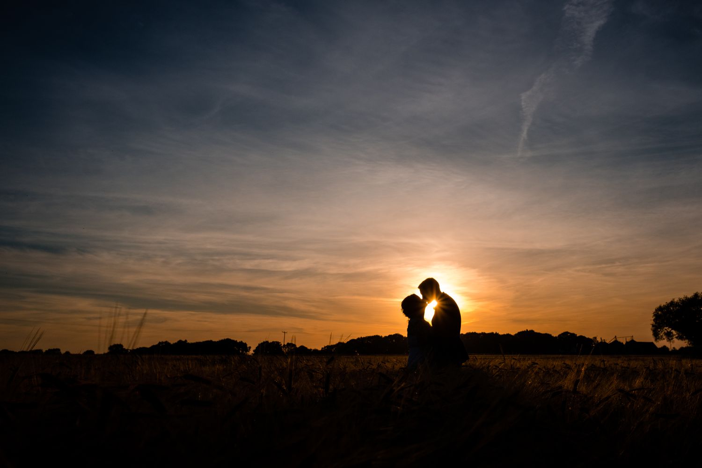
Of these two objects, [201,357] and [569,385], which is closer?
[569,385]

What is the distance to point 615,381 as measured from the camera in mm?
7953

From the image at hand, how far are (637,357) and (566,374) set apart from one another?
29297 mm

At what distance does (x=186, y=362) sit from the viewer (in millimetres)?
10242

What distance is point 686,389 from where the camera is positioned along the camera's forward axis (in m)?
8.28

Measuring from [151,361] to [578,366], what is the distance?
9.33 meters

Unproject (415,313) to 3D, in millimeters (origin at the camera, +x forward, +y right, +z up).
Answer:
(9797, 1366, -1684)

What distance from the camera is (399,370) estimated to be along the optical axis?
600 cm

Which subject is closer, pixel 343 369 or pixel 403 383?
pixel 403 383

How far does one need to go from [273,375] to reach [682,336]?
93750 mm

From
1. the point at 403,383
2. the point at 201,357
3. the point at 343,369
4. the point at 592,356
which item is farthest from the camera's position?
the point at 592,356

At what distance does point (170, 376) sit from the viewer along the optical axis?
600cm

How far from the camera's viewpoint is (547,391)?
5.70 m

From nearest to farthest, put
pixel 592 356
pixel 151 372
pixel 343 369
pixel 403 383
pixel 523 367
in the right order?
1. pixel 403 383
2. pixel 151 372
3. pixel 343 369
4. pixel 523 367
5. pixel 592 356

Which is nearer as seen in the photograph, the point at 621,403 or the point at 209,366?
the point at 621,403

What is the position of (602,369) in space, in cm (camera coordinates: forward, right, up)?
(1116, 608, -329)

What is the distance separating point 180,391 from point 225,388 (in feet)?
1.34

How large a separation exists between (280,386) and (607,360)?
1876 cm

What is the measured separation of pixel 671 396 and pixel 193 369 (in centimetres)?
759

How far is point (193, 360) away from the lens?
41.4 feet

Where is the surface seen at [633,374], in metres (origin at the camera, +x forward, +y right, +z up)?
(11.55, 7.07, -3.52)

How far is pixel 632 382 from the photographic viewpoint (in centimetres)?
918

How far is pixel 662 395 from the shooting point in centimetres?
705
